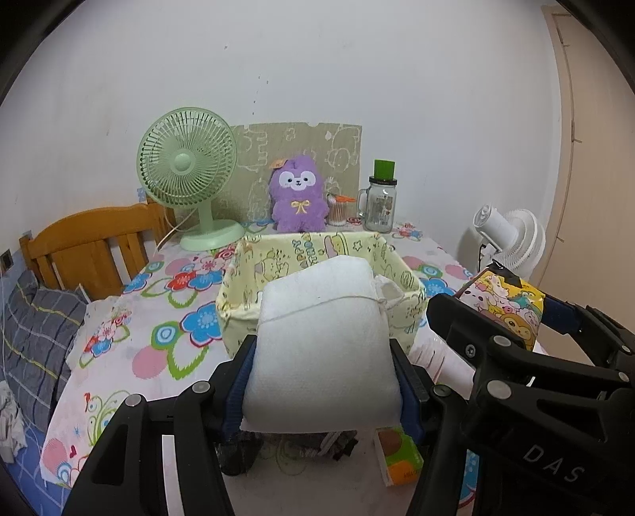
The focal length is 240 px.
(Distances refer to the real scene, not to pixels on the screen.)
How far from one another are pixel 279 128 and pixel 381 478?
0.730 meters

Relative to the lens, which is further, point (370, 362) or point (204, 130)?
point (204, 130)

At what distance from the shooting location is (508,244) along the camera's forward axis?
63.6 cm

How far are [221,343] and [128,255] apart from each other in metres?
0.637

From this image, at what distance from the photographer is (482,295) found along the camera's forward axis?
0.100 metres

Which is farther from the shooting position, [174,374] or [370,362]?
[174,374]

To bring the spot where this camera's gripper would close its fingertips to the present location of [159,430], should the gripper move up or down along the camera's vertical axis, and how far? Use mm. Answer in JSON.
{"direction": "down", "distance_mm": 18}

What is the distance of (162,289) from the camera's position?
38.1 cm

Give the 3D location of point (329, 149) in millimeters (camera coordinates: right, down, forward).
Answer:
(26, -359, 619)

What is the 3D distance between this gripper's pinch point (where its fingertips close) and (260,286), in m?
0.240

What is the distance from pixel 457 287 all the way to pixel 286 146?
0.548 meters

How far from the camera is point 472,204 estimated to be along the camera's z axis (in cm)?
76.5

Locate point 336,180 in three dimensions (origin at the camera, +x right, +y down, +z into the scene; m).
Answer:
(0.048, -0.280, 0.669)

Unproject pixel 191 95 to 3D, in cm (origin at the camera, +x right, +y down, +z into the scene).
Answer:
(-35.2, -49.9, 46.2)

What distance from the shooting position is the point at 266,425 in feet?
0.272

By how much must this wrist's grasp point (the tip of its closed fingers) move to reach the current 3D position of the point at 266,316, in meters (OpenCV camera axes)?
(-0.026, -0.015, -0.012)

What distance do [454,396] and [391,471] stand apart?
0.128m

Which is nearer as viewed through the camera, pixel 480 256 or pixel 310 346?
pixel 310 346

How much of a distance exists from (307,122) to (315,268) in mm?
607

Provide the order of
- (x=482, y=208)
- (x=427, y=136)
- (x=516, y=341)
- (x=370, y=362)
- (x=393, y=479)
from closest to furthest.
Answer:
(x=516, y=341) → (x=370, y=362) → (x=393, y=479) → (x=427, y=136) → (x=482, y=208)

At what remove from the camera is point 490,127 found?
60.9 centimetres

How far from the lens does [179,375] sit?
0.768ft

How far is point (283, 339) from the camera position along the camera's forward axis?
0.103 m

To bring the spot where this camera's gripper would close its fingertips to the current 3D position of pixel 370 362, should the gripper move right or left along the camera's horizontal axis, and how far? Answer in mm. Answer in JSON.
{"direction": "right", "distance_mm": 20}

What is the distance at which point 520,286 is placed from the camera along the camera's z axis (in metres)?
0.112

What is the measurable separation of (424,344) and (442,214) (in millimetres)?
647

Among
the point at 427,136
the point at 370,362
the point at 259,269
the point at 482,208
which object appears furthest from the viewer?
the point at 482,208
